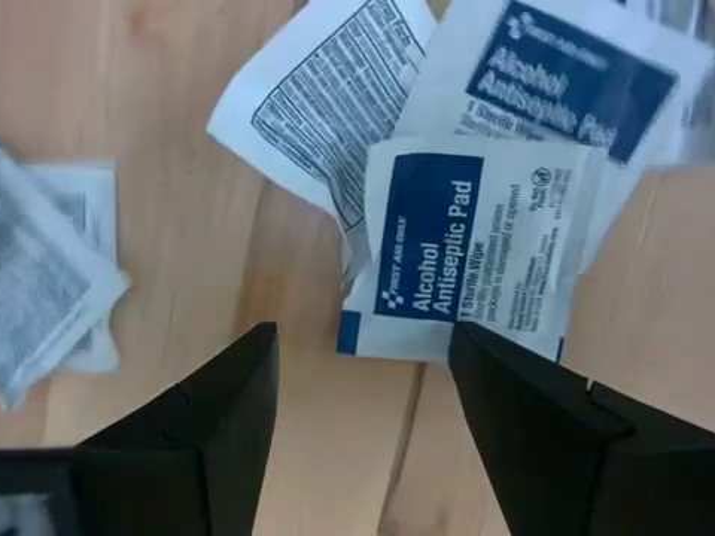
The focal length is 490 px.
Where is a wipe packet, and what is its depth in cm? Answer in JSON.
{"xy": [478, 203], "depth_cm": 10.0}
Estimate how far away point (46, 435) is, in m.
0.123
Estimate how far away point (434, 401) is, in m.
0.112
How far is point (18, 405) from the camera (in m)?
0.119
